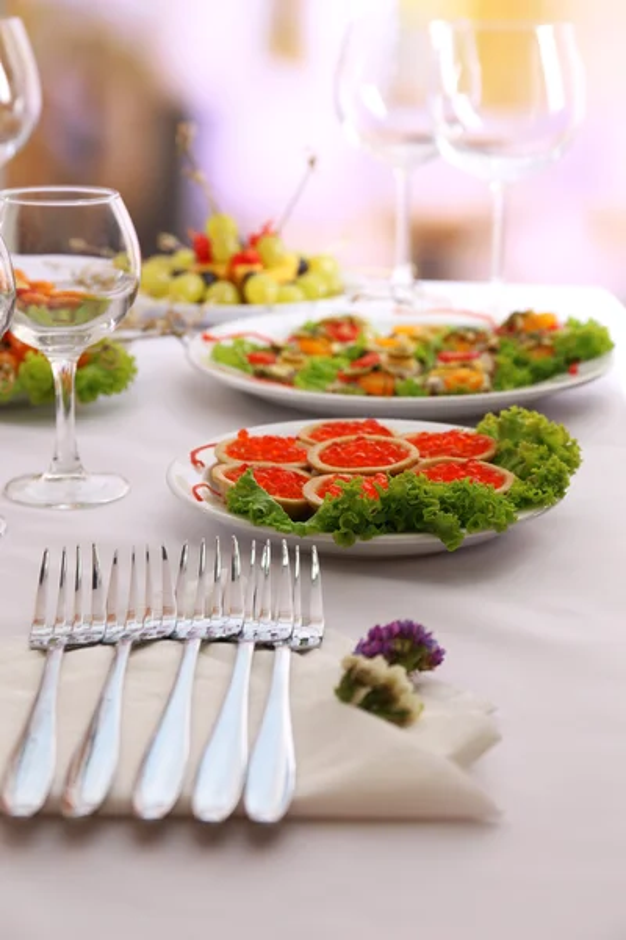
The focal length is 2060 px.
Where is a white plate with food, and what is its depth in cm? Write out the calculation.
Location: (407, 357)
Edge pixels: (191, 364), (608, 354)
Apparent size = √((608 - 191)² + (364 - 354)²) = 417 px
Actual size ≈ 29.1 cm
Distance from the camera = focal length · actual size / apparent size = 2060 · 29.1 / 417 = 143.8 cm
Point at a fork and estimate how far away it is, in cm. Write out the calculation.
Location: (277, 713)
Edge pixels: (221, 820), (296, 547)
Apparent size = √((296 - 221)² + (820 - 547)²) = 283 px
Actual size ≈ 12.3 cm
Distance from the camera = focal length · actual size / apparent size = 2060 · 12.3 / 283 = 89.5 cm
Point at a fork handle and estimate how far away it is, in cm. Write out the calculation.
Location: (169, 744)
Edge pixels: (149, 818), (196, 636)
Apparent size = √((196 - 149)² + (818 - 636)²) = 188 px
Actual size ≈ 8.1 cm
Distance from the camera = focal length · actual size / apparent size = 2060 · 8.1 / 188 = 88.8 cm
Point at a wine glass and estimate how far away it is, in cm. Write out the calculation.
Location: (506, 102)
Edge pixels: (496, 296), (509, 24)
Apparent size = √((509 - 496)² + (296 - 24)²) = 272 px
Actual size ≈ 21.6 cm
Distance from the camera = focal length · actual size / apparent size = 2060 · 21.6 / 272 = 163.6 cm
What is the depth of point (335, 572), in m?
1.10
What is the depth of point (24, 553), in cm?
112.3
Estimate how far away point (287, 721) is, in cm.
91.4
